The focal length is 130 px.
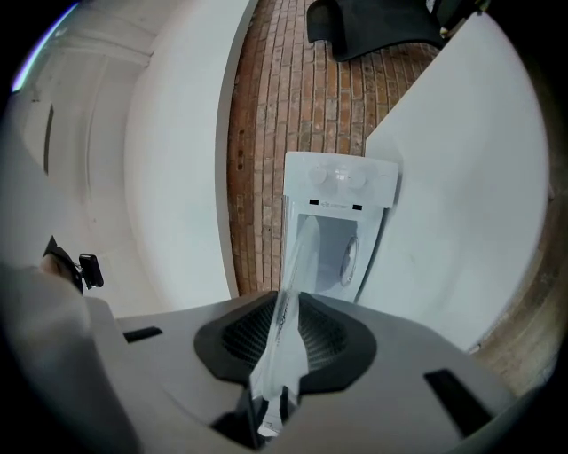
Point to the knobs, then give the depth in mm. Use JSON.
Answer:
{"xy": [356, 178], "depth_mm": 249}

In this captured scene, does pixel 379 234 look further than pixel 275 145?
No

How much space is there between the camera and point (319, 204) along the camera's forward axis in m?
0.314

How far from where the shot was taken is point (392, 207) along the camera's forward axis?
0.275 meters

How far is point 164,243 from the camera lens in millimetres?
885

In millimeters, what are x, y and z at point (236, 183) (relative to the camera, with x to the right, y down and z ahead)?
(-277, -237, 726)

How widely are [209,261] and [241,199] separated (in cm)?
44.1

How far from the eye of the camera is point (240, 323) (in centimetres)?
6.2

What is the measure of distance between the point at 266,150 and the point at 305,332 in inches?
28.35

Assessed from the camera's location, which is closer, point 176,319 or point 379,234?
point 176,319

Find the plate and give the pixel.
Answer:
(290, 301)

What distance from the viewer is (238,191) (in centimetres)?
73.5

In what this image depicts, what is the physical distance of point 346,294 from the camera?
0.409 meters

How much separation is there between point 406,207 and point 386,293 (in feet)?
0.659

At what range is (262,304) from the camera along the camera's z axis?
84mm

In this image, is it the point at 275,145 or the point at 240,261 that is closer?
the point at 275,145

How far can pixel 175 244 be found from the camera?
2.735ft

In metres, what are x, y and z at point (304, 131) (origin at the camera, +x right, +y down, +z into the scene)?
(0.092, -0.440, 0.553)

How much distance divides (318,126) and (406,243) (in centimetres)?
59.3
